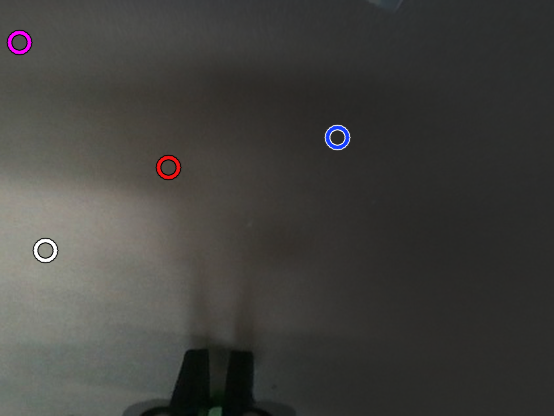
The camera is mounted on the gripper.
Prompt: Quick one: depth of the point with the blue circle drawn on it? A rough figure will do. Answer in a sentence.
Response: The point with the blue circle drawn on it sits about 0.14 meters away.

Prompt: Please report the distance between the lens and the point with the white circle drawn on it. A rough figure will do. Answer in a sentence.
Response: The depth is 0.15 meters.

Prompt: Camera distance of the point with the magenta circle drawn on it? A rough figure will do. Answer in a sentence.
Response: It's roughly 0.13 meters from the lens.

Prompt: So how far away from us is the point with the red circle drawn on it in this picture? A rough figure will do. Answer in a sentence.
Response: That's 0.14 meters.

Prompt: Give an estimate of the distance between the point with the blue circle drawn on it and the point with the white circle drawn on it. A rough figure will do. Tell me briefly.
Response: About 0.09 meters, straight-line.

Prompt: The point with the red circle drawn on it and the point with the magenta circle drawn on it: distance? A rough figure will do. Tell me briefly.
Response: Straight line: 0.05 meters.

